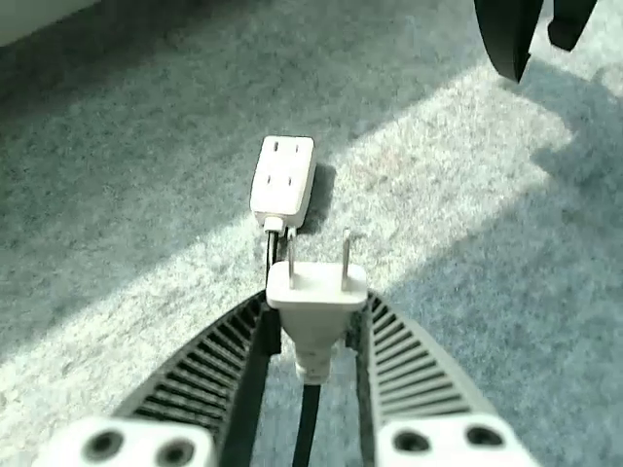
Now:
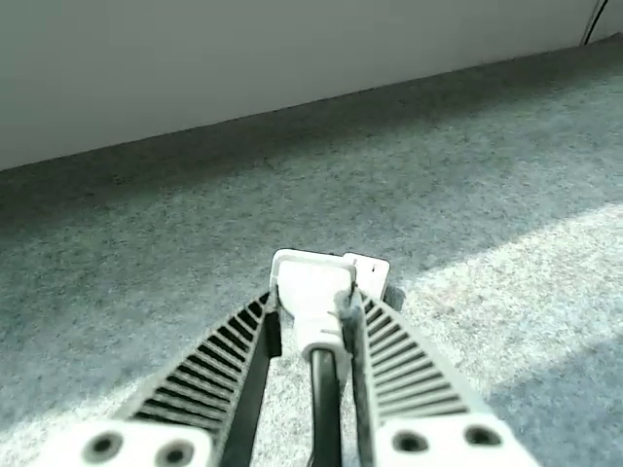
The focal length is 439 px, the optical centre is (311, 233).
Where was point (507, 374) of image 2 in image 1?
[442, 235]
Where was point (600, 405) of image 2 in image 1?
[531, 249]
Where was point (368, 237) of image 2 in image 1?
[293, 112]
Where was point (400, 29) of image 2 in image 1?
out of view
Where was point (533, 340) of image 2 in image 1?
[467, 194]
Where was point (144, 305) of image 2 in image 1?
[64, 236]
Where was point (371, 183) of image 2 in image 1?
[289, 45]
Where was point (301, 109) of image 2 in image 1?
out of view
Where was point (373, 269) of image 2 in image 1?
[296, 150]
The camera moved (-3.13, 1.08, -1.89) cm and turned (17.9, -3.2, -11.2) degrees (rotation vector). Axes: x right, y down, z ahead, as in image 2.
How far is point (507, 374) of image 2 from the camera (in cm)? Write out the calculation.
Match in image 1: (442, 235)
Lens distortion: small
Corrected for the turn = (442, 235) rotated by (-17.9, 3.2, 11.2) degrees = (461, 409)
Disparity in x = 461 - 507 = -46 px
Pixels from centre = 461 - 311 = 150 px
Depth = (focal length × move right - pixels from centre × move ahead) / disparity = (439 × (-3.13) - 150 × (-1.89)) / (-46) = (-1374.07 - (-283.5)) / (-46) = -1090.57 / (-46) = 23.7 cm
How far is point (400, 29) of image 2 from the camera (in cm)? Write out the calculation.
Match in image 1: out of view, so can't triangulate
Depth by eye ≈ 49.1 cm
